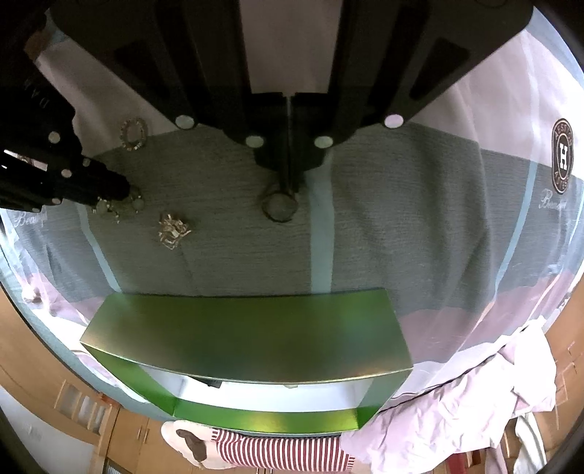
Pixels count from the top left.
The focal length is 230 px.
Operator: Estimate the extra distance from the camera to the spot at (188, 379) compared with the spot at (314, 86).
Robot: about 0.182 m
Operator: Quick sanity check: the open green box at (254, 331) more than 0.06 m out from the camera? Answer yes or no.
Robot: yes
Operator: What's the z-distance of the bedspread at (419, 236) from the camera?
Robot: about 0.136 m
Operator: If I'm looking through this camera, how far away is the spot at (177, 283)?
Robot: about 0.167 m
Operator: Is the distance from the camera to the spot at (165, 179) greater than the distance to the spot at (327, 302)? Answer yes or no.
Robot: no
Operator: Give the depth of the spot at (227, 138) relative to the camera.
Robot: about 0.109 m
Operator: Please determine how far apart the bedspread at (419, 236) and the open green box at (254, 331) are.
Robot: about 0.128 m
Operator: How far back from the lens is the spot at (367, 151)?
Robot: about 0.110 m
